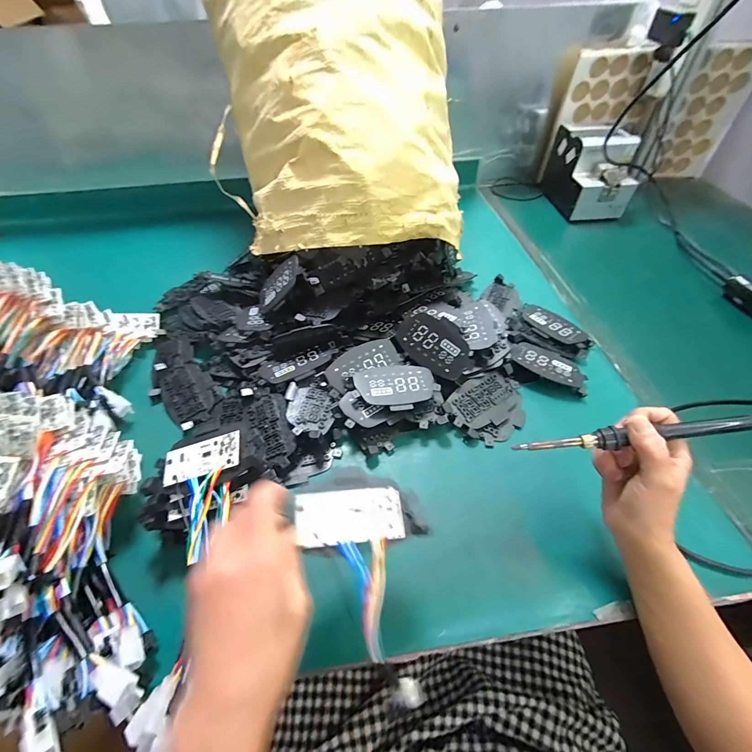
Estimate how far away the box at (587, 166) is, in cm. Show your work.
Edges: (539, 181), (639, 181)
Physical span: about 22.6 cm
Span in the image = 639 - 539 = 100 px
Focal length: about 360 px
Distance = focal length * physical span / span in the image = 360 * 22.6 / 100 = 81.4 cm
